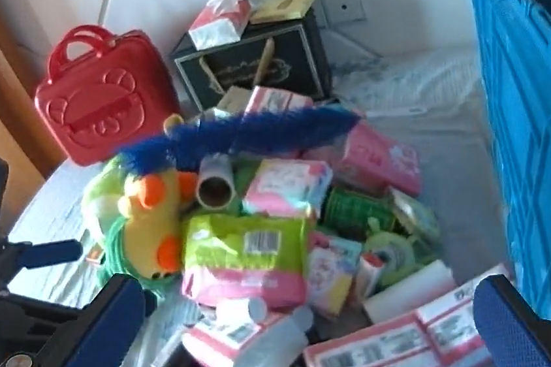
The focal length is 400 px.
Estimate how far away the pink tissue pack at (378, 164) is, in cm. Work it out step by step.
Actual span ≈ 12.7 cm
Endpoints: (338, 142), (421, 189)
Span in pixels = √((421 − 338)² + (189 − 142)²) = 95 px
Depth = focal length × actual span / span in pixels = 400 × 12.7 / 95 = 53.5 cm
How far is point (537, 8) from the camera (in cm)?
25.6
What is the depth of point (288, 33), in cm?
70.4
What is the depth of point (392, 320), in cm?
38.2
